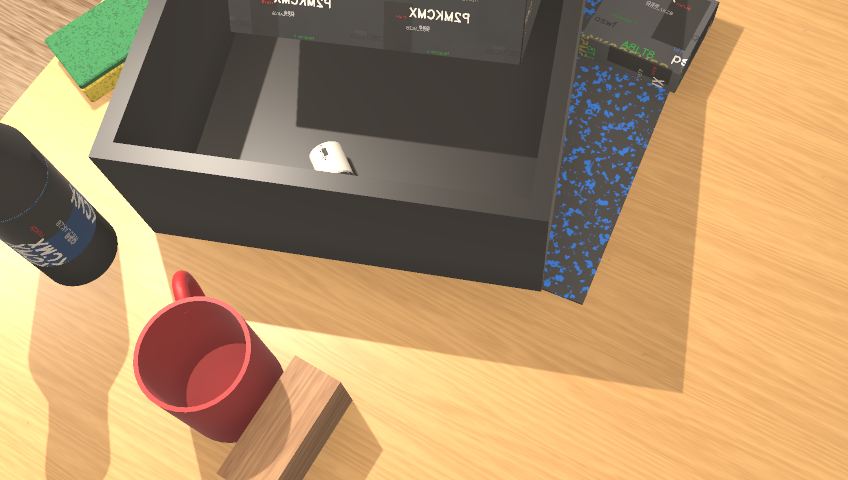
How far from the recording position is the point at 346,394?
597mm

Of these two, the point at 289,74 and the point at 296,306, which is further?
the point at 289,74

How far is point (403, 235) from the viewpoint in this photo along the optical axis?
0.592m

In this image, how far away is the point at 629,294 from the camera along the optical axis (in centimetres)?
63.2

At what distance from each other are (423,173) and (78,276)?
0.885 feet

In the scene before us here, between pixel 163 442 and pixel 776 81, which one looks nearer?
pixel 163 442

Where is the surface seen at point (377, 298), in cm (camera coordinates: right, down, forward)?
(-3.4, 4.3, 64.6)

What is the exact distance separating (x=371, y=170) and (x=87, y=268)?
0.224 metres

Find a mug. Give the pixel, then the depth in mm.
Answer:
(204,363), 633 mm

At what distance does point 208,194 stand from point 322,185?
0.091 m

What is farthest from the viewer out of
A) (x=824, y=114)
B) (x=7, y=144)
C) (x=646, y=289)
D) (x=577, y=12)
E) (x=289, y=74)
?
(x=289, y=74)

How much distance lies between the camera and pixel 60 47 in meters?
0.730

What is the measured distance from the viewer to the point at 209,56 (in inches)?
27.77

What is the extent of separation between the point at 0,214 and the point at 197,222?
5.29 inches

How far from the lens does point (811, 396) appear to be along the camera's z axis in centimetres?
59.2

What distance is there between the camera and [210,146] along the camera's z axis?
70.8 cm

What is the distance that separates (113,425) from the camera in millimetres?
624

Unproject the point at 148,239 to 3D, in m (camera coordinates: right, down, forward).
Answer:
(-0.213, 0.000, 0.682)
